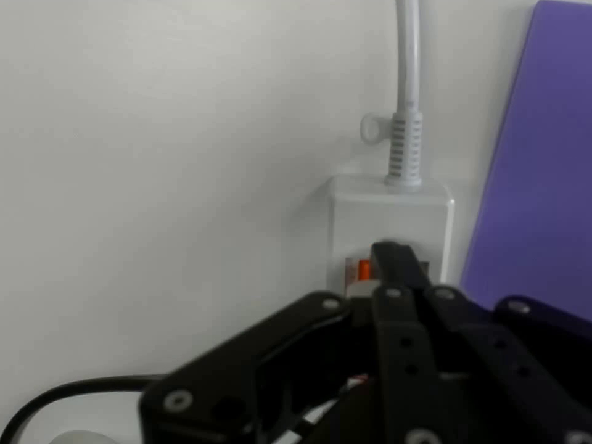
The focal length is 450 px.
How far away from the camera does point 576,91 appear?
18.7cm

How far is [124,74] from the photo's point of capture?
0.21 metres

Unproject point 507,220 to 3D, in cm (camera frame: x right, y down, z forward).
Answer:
(9.9, -0.1, 20.8)

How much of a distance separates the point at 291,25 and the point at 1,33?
0.439ft

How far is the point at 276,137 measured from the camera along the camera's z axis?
0.21 m

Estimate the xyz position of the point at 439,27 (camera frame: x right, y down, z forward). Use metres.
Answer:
(0.060, -0.081, 0.188)

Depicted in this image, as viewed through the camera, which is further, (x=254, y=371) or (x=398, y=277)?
(x=398, y=277)

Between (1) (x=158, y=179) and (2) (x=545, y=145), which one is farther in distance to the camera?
(1) (x=158, y=179)

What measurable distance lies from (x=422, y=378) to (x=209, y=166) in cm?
15.9

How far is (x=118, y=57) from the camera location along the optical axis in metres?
0.21

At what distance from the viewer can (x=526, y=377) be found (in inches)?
3.38

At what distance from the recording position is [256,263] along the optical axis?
232 millimetres

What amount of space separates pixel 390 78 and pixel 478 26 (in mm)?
41

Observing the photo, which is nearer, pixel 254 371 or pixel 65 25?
pixel 254 371

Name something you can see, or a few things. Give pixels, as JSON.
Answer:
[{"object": "thick white cable", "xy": [409, 56]}, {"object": "switch", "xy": [364, 270]}]

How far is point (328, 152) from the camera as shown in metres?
0.21

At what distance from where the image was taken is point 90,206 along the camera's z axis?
234 millimetres

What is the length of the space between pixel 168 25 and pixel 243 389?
0.17 meters
